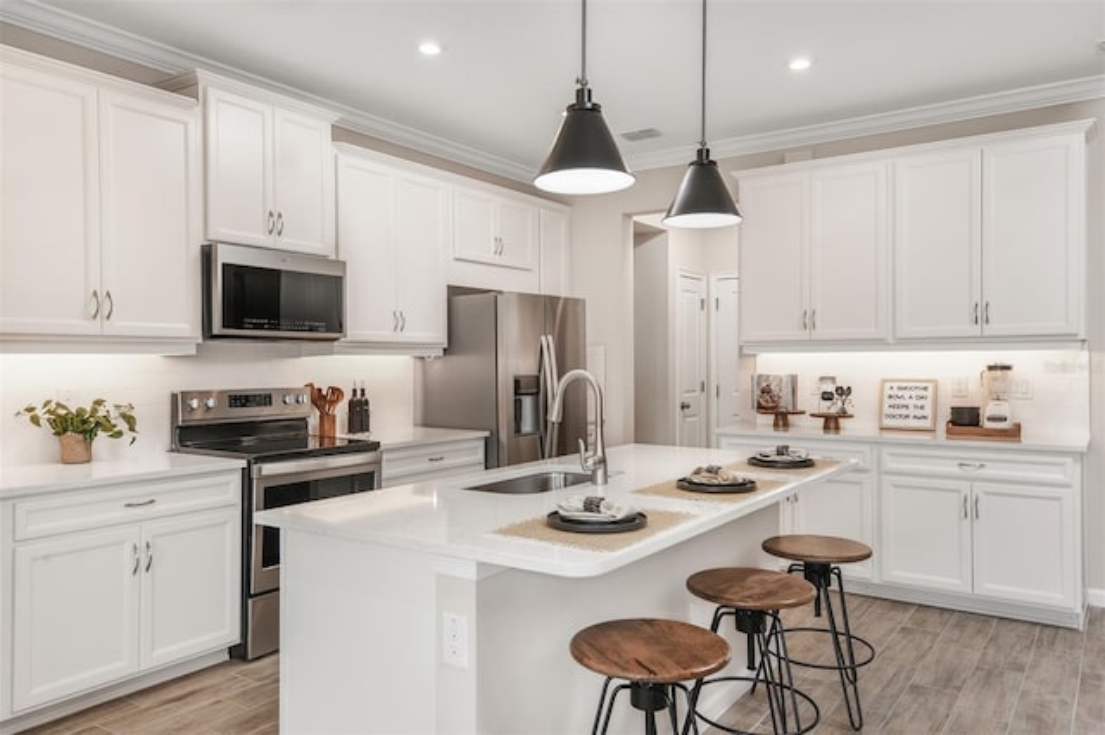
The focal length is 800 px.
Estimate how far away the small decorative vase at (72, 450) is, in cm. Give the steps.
Endpoints: (59, 448), (92, 448)
Actual span ≈ 13.6 cm
Apparent span = 92 − 59 = 33 px
Depth = focal length × actual span ÷ apparent span = 800 × 13.6 ÷ 33 = 329.7 cm
